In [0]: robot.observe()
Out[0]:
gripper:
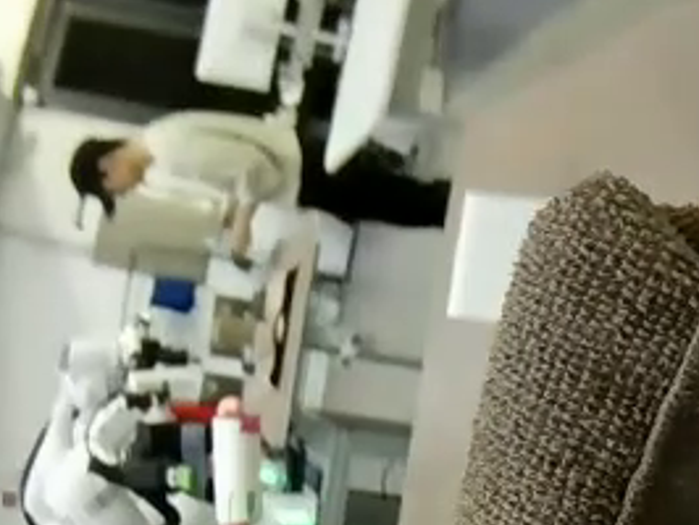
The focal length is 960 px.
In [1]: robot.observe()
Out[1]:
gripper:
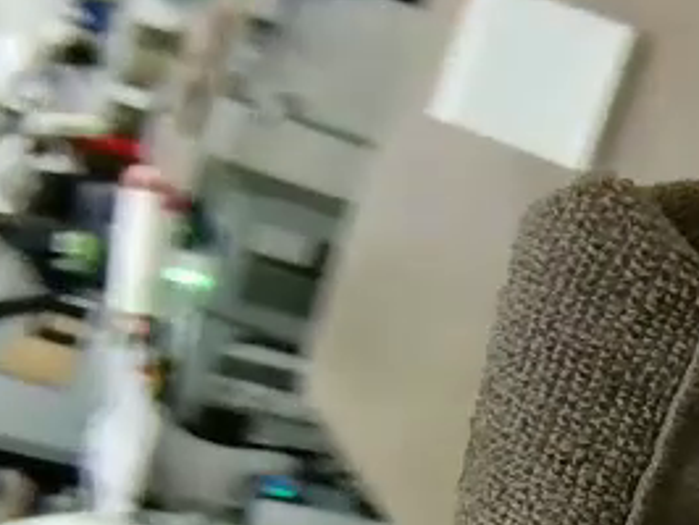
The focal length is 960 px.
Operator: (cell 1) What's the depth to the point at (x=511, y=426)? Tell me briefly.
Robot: The estimated depth of the point at (x=511, y=426) from the camera is 11.1 centimetres.
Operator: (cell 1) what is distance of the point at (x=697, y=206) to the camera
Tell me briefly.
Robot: The camera is separated from the point at (x=697, y=206) by 12.0 centimetres.
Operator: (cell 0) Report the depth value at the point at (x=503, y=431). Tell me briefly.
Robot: The point at (x=503, y=431) sits 11.0 centimetres from the camera.
